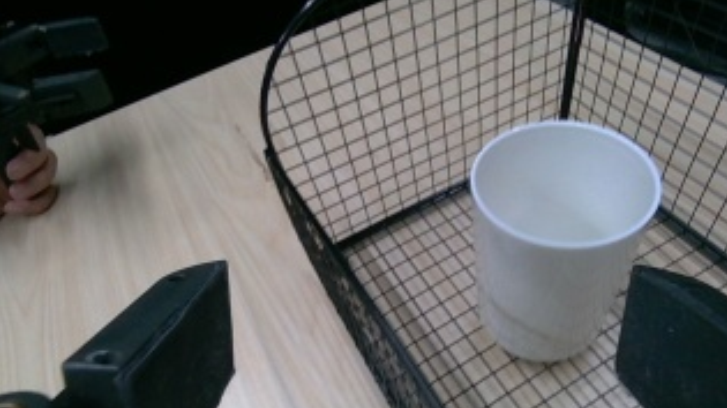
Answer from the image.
The real-world width of the cup at pixel (564,176) is close to 6.1 centimetres.
Relative to the camera, the cup at pixel (564,176) sits at a depth of 24.1 centimetres.
Physically, the cup at pixel (564,176) is about 11.2 centimetres in length.
